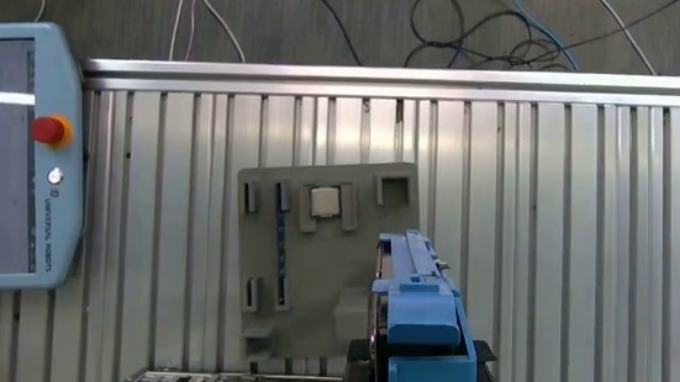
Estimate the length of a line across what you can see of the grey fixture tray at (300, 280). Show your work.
Actual size ≈ 21.6 cm
Edges: (328, 166), (328, 356)
Size in pixels = 356 - 166 = 190 px
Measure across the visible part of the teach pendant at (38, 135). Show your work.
Actual size ≈ 29.4 cm
Edges: (38, 22), (38, 288)
Size in pixels = 288 - 22 = 266 px
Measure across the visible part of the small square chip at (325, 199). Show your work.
Actual size ≈ 3.5 cm
Edges: (325, 186), (325, 217)
Size in pixels = 217 - 186 = 31 px
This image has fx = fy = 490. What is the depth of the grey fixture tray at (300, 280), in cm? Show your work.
Distance from the camera = focal length · actual size / size in pixels = 490 · 21.6 / 190 = 55.7 cm
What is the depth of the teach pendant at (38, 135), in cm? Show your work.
Distance from the camera = focal length · actual size / size in pixels = 490 · 29.4 / 266 = 54.2 cm
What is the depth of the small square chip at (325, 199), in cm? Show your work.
Distance from the camera = focal length · actual size / size in pixels = 490 · 3.5 / 31 = 55.3 cm
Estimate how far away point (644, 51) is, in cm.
145.2
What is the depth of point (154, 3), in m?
1.44
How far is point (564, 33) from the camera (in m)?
1.45
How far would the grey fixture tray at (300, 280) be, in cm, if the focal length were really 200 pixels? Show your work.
Distance from the camera = focal length · actual size / size in pixels = 200 · 21.6 / 190 = 22.7 cm
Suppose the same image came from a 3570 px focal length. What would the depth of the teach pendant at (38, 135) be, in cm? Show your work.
Distance from the camera = focal length · actual size / size in pixels = 3570 · 29.4 / 266 = 394.6 cm
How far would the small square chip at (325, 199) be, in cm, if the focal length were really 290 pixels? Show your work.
Distance from the camera = focal length · actual size / size in pixels = 290 · 3.5 / 31 = 32.7 cm
